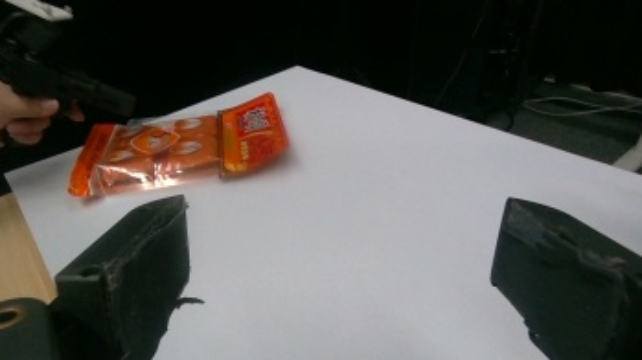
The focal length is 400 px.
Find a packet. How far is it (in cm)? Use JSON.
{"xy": [140, 155], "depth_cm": 49.0}
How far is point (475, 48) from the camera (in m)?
1.50
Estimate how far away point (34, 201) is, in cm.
46.5
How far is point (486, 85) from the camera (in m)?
1.71
